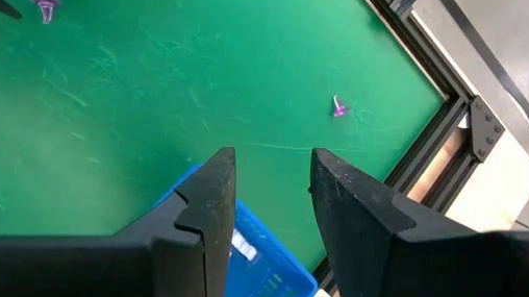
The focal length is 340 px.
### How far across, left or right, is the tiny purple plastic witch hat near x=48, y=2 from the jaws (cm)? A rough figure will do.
19 cm to the left

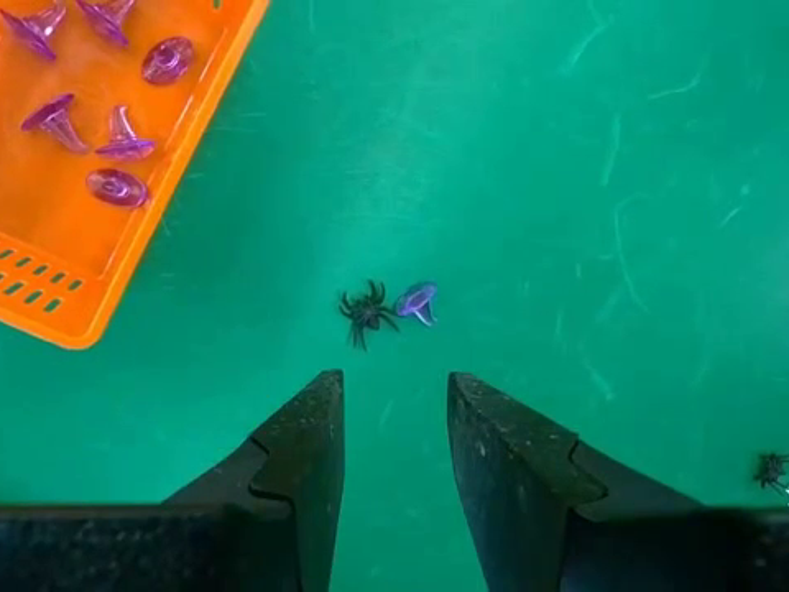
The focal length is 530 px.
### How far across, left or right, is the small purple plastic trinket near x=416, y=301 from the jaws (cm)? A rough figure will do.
2 cm to the right

